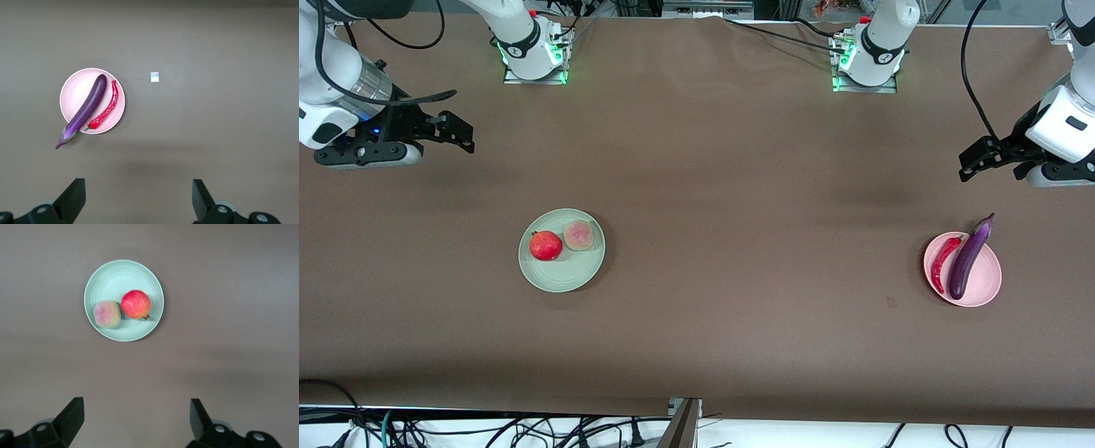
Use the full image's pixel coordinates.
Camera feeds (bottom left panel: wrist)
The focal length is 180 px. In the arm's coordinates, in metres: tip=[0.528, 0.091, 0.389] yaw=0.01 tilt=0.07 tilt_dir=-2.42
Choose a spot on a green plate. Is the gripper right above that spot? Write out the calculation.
Green plate: pixel (124, 275)
Where the gripper would land: (152, 335)
Offset right in the image ≈ -0.079 m
Offset up in the image ≈ 0.176 m
Image right, in the arm's axes = (cos(yaw), sin(yaw)) = (cos(0.01), sin(0.01)) = (1.000, 0.010)
Image up, in the arm's axes = (-sin(yaw), cos(yaw)) = (-0.010, 1.000)
Move = offset right × image right + offset up × image up = -0.079 × (1.000, 0.010) + 0.176 × (-0.010, 1.000) = (-0.081, 0.175) m
Target = tip + move = (0.528, 0.091) + (-0.081, 0.175) = (0.447, 0.266) m
Length of the move = √((-0.081)² + 0.175²) = 0.193 m
Lined up (within 0.02 m)? 0.193 ≥ 0.02, so no
